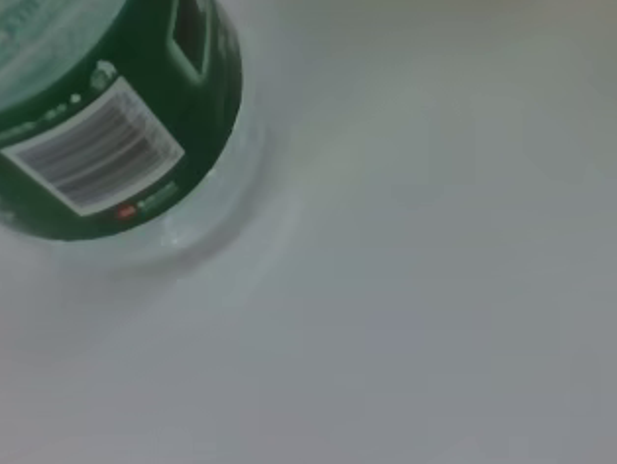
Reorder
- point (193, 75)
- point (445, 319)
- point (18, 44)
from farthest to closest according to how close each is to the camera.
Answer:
point (445, 319), point (193, 75), point (18, 44)

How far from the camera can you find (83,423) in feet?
0.79

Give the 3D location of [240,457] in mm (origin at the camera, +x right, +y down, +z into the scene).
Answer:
(-13, 43, 231)

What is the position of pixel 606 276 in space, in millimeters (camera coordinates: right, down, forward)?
(57, 9, 228)

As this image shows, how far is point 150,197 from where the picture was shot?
0.692 feet

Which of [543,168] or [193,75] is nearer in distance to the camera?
[193,75]

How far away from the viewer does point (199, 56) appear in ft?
0.65

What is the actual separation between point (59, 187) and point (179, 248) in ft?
0.15

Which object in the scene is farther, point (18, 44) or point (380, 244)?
point (380, 244)

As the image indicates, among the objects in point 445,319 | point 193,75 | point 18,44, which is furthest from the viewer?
point 445,319

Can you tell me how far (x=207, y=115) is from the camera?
8.17 inches

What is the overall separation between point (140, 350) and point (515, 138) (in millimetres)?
87

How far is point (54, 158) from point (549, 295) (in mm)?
99

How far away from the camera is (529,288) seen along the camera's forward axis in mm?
230

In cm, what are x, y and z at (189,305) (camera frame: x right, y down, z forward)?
(-2.4, 1.5, 24.3)

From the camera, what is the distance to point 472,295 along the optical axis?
0.23 metres

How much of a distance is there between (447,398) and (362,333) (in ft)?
0.07

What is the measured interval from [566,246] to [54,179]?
0.326ft

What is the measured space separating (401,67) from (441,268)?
4.6 centimetres

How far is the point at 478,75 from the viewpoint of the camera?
0.809 feet

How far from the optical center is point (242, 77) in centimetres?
22.3

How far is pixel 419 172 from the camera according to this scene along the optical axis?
0.795ft

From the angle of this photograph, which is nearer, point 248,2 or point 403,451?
point 403,451
